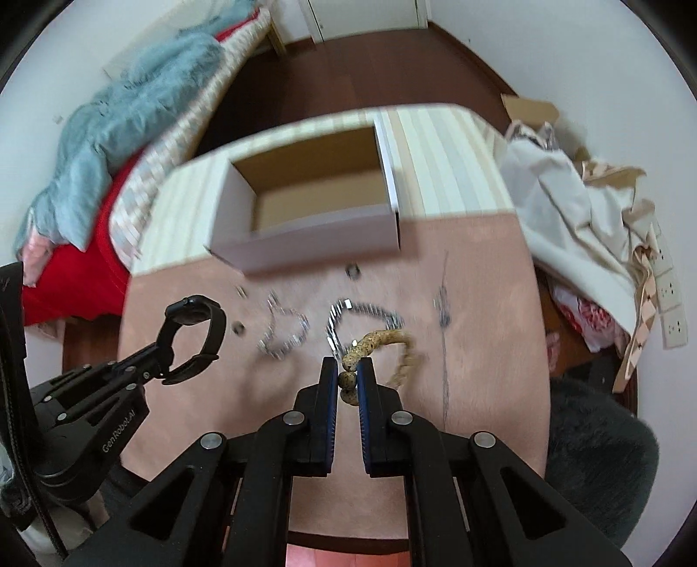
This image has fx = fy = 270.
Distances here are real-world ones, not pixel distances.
> What is the direct line distance between the spot at pixel (221, 275) and the spot at pixel (342, 190)?
17.7 cm
> Estimate the camera's range to the spot at pixel (221, 383).
26.2 cm
> From this vantage point, how far off is the spot at pixel (538, 360)?
20.2 cm
> How far is the spot at pixel (221, 275) from me, looking through this camera?
30.3 cm
> Give me the depth of the spot at pixel (181, 247).
33.8 cm
> Which object, the spot at pixel (342, 190) or the spot at pixel (509, 438), has more distance to the camera?
the spot at pixel (342, 190)
> From the camera, how far is the spot at pixel (272, 85)?
123.0 cm
